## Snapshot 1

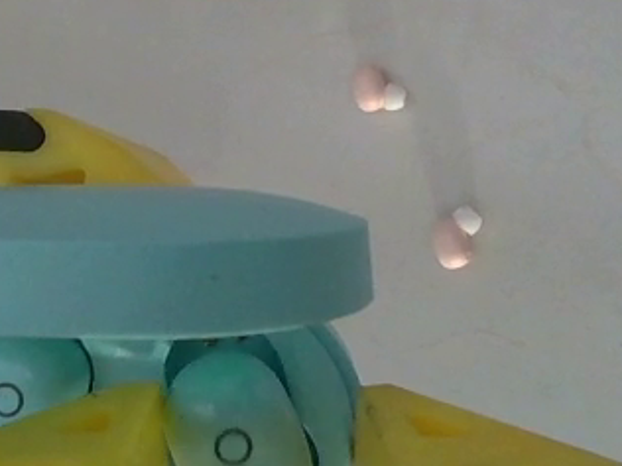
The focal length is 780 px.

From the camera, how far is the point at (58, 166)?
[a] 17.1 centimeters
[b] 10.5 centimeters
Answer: b
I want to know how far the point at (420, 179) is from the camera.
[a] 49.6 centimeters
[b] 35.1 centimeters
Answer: b
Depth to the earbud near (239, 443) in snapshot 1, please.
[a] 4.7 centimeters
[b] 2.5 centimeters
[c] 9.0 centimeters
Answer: c
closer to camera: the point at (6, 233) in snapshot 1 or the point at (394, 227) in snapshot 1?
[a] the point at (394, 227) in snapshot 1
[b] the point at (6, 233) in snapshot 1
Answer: b
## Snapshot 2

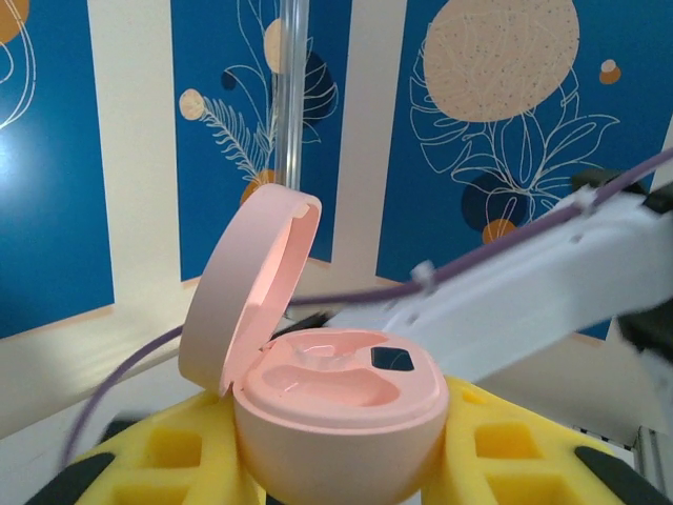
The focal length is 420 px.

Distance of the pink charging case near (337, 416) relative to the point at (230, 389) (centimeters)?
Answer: 2.5 centimeters
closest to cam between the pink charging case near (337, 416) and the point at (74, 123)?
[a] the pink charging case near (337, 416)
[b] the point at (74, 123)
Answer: a
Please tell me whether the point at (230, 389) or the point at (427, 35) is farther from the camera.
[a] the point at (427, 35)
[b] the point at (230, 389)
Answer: a
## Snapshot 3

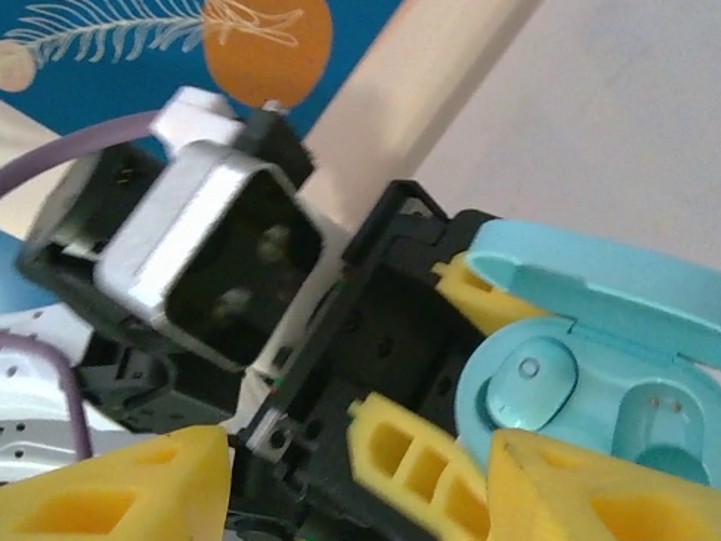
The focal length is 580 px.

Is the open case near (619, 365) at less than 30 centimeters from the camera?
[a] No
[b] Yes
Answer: b
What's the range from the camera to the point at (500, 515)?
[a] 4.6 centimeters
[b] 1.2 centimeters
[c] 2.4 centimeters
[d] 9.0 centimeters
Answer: d
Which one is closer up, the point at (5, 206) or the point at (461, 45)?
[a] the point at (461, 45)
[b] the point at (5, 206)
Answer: b
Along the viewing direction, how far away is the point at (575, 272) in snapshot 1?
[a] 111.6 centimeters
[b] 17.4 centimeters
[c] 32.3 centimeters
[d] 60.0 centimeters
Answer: c
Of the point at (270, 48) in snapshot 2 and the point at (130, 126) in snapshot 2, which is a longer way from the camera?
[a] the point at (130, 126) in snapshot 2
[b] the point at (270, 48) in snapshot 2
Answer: b
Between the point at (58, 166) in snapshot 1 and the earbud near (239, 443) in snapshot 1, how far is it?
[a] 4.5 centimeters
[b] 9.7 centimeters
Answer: a
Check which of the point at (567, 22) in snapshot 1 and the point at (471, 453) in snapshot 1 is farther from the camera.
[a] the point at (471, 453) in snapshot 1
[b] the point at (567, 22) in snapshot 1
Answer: b
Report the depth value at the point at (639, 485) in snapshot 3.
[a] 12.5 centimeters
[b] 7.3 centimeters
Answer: b
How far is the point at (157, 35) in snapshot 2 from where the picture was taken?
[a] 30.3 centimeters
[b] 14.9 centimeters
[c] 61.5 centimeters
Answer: c
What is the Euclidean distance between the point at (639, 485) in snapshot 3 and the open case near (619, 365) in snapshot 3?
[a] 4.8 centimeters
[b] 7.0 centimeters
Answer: a
